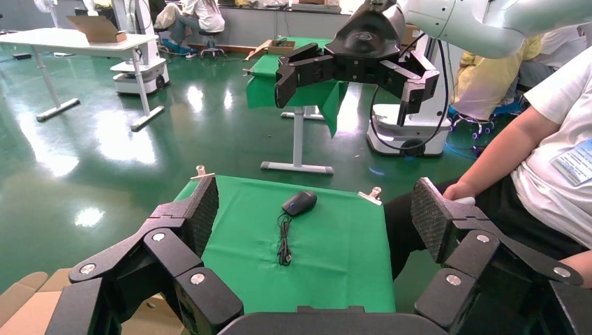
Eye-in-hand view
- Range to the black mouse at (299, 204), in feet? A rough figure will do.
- 3 ft
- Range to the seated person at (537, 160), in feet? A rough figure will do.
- 2 ft
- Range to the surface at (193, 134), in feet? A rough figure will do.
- 9 ft
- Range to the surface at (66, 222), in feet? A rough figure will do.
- 6 ft
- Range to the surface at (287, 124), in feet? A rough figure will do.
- 10 ft
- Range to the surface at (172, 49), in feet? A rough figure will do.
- 17 ft
